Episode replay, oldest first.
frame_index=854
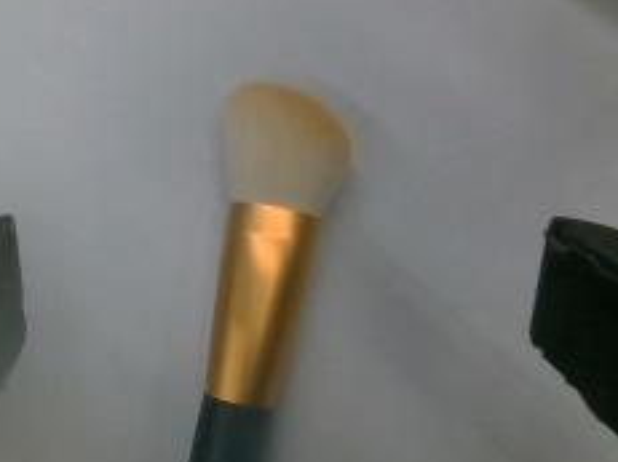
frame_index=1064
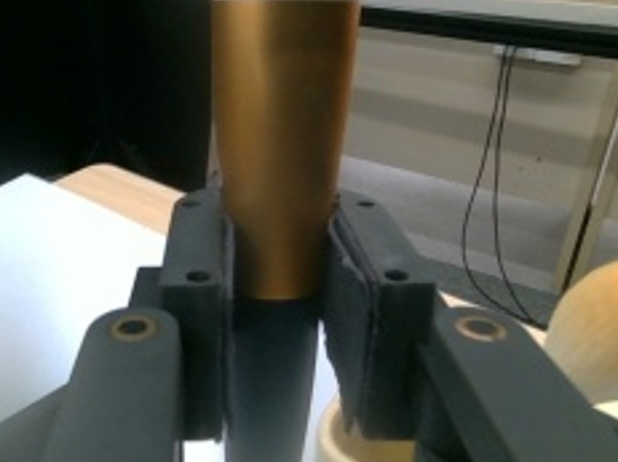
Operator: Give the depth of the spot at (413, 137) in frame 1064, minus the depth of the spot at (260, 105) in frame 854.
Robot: 140.6cm
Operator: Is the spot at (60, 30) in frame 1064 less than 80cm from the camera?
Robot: No
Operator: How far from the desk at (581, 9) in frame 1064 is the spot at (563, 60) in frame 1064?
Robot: 29.1cm
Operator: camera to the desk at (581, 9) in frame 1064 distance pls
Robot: 102.0cm
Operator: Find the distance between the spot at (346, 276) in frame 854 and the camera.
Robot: 15.3cm
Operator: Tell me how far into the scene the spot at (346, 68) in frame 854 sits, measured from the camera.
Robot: 16.1cm
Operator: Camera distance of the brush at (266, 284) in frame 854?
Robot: 13.8cm
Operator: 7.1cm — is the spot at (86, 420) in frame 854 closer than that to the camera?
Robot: No
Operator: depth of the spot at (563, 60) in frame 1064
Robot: 129.9cm
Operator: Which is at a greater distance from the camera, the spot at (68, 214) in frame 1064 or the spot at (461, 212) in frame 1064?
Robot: The spot at (461, 212) in frame 1064
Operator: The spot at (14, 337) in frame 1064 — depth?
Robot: 40.1cm
